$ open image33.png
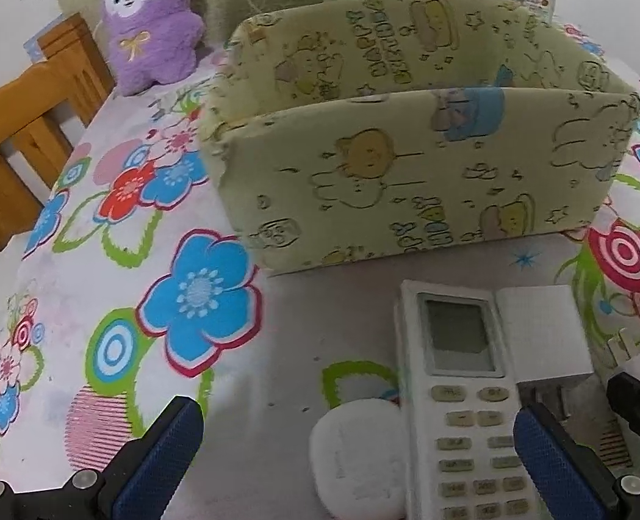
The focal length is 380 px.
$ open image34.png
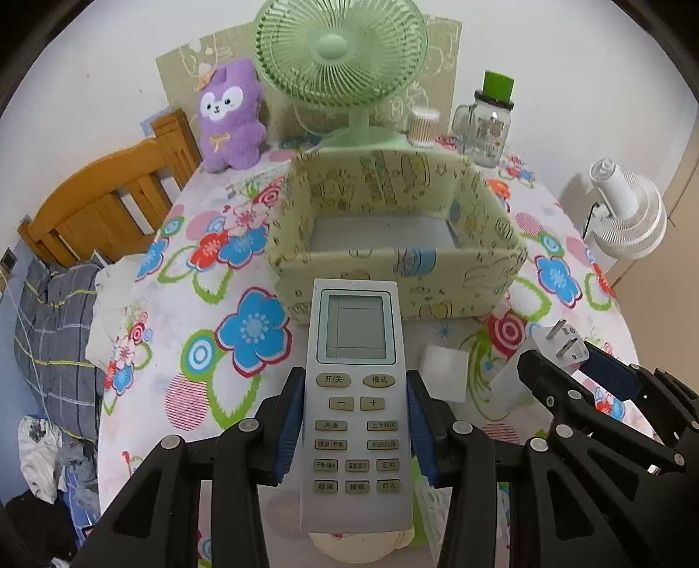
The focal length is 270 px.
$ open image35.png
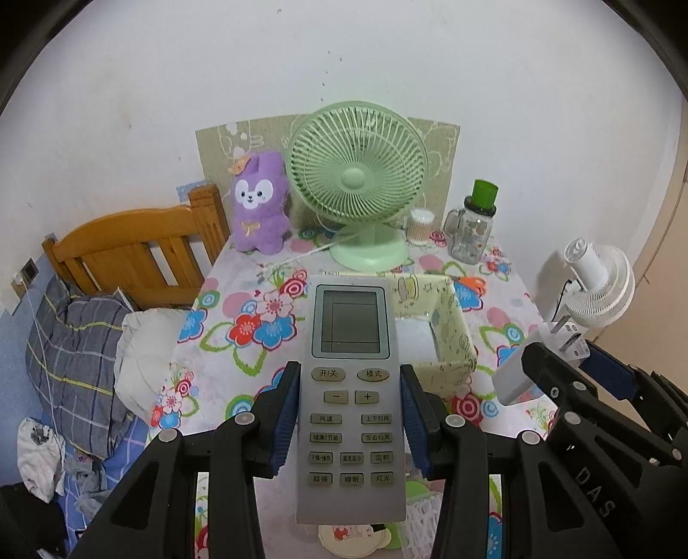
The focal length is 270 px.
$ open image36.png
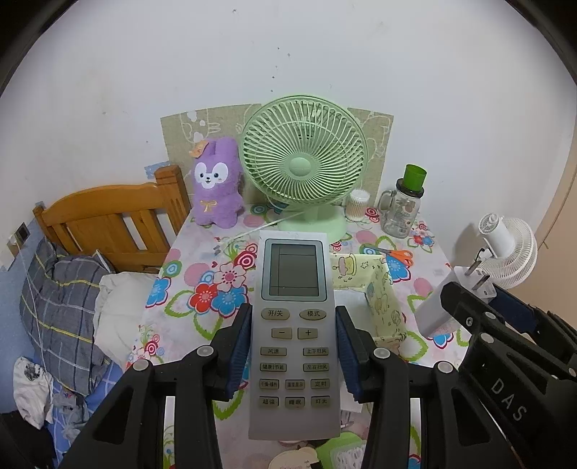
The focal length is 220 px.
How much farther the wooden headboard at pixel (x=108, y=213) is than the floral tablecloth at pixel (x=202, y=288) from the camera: 0.16 meters.
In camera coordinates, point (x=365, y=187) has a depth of 0.60 meters.
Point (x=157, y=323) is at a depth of 0.36 meters.
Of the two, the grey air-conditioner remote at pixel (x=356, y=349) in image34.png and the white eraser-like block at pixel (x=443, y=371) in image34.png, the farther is the white eraser-like block.
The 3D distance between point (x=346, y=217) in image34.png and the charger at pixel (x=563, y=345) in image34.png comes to 0.27 meters.
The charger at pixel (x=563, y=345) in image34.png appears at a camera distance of 0.12 meters.
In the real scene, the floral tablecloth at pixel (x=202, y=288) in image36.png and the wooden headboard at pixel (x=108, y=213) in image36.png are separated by 0.54 meters, point to point.
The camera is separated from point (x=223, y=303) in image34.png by 0.27 meters.
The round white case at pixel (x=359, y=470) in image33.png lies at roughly 0.13 meters from the camera.
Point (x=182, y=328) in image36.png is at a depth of 0.35 meters.
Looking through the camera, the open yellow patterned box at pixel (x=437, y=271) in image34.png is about 0.18 meters away.
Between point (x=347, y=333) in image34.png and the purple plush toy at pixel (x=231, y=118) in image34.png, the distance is 0.45 meters.
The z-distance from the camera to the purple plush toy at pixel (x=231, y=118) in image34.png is 0.34 meters.
